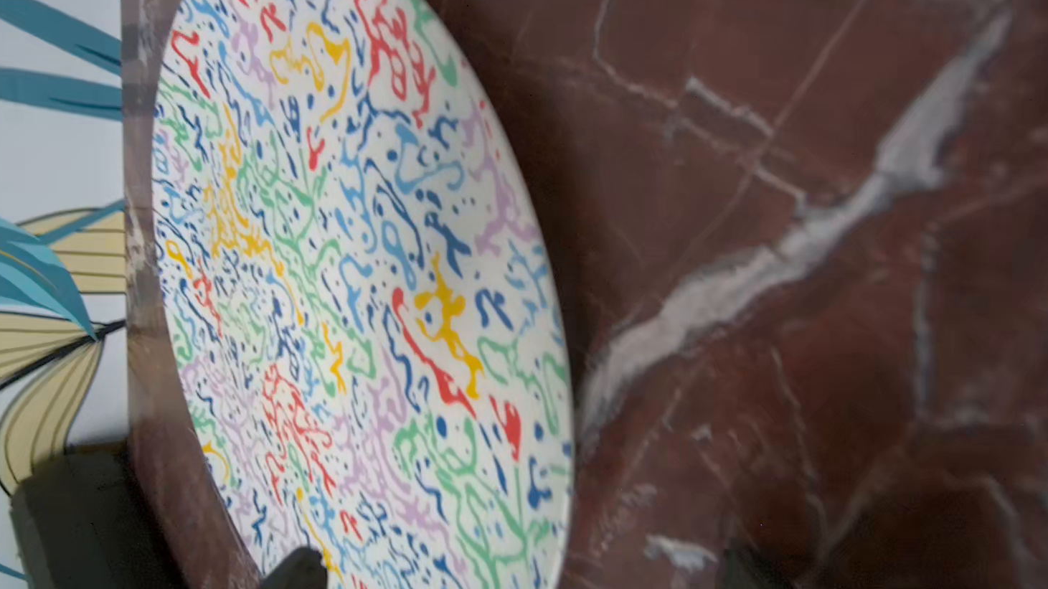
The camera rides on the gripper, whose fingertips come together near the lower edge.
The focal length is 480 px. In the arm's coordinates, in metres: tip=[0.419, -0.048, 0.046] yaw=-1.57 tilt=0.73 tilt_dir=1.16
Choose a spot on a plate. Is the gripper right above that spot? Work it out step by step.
Plate: pixel (365, 321)
Going straight down, the gripper lands at: (571, 524)
Offset right in the image ≈ -0.086 m
Offset up in the image ≈ 0.029 m
Image right, in the arm's axes = (cos(yaw), sin(yaw)) = (cos(-1.57), sin(-1.57)) = (0.001, -1.000)
Image up, in the arm's axes = (-sin(yaw), cos(yaw)) = (1.000, 0.001)
Move = offset right × image right + offset up × image up = -0.086 × (0.001, -1.000) + 0.029 × (1.000, 0.001) = (0.029, 0.086) m
New position = tip + move = (0.419, -0.048) + (0.029, 0.086) = (0.448, 0.038) m
Length of the move = √(0.029² + 0.086²) = 0.091 m
Lined up (within 0.02 m)? 0.091 ≥ 0.02, so no
